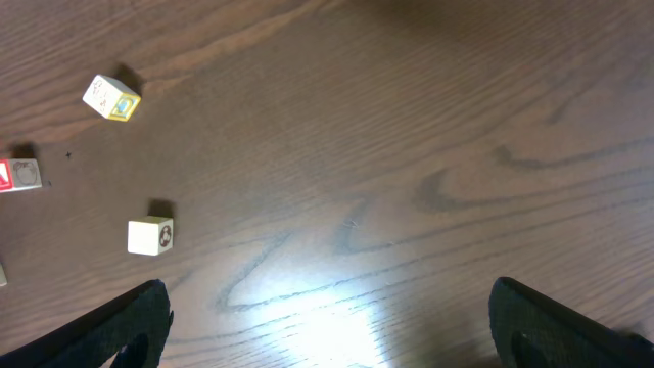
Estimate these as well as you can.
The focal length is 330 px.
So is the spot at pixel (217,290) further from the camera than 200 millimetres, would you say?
yes
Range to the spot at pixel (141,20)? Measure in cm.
roughly 32.8 centimetres
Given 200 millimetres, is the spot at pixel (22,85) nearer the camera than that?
no
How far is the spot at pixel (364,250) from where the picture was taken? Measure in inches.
roughly 12.7 inches
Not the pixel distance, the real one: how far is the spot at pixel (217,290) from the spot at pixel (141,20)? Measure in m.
roughly 0.282 metres
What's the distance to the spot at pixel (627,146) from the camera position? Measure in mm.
roughly 290 millimetres
